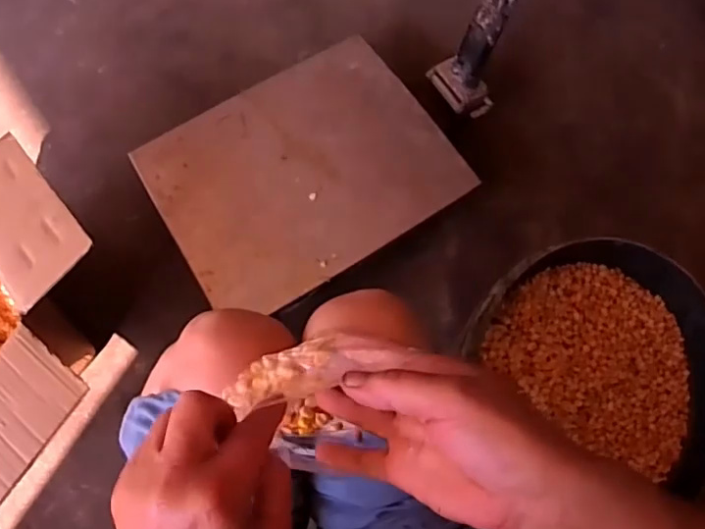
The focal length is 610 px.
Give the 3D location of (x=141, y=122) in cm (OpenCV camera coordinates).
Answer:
(-36.2, -24.1, 97.7)

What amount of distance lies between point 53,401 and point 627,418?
25.43 inches

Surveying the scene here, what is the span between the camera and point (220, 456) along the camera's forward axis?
270 mm

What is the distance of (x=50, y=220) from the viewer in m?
0.646

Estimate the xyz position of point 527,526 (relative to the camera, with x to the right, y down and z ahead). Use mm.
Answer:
(87, 126, 264)

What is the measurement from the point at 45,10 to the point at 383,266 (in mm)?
839

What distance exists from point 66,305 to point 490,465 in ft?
2.702

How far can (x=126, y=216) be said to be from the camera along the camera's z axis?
0.923 metres

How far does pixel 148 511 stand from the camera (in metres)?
0.255

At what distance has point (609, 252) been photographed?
0.627 m

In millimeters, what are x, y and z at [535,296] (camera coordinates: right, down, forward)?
(198, 39, 634)

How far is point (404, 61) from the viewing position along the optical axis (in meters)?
1.063

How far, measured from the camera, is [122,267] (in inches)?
35.74

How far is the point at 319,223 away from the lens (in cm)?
83.1

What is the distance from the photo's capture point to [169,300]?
2.969 ft
